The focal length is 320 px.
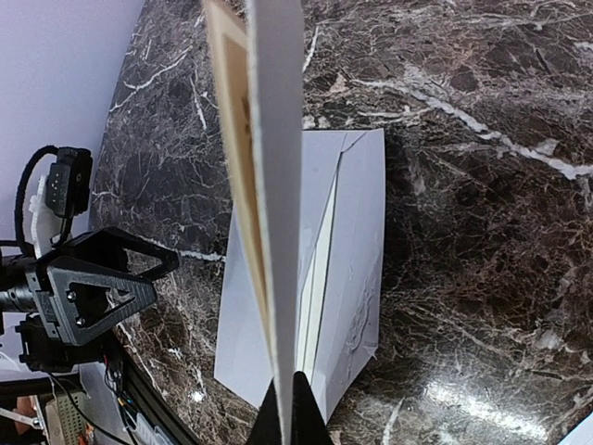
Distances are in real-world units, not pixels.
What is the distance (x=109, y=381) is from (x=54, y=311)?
337 mm

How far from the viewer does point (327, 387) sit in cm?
19.1

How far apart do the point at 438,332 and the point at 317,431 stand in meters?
0.118

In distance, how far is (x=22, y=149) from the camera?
439mm

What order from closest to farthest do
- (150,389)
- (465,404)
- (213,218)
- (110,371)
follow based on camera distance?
(465,404) → (213,218) → (150,389) → (110,371)

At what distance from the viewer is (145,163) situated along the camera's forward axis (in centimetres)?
37.7

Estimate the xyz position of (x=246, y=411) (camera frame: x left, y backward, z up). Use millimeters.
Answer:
(35, -239, -161)

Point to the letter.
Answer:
[272,185]

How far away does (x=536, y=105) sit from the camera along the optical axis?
12.2 centimetres

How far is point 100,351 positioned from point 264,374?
0.369 m

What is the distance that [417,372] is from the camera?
156mm

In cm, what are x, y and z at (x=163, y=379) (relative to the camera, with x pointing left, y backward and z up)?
(14.9, -33.0, -18.7)

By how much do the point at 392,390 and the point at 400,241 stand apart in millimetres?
90

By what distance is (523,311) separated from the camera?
0.124m

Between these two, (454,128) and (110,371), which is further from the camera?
(110,371)

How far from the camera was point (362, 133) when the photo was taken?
188 millimetres

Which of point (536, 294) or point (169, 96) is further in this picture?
point (169, 96)

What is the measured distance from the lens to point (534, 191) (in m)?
0.124
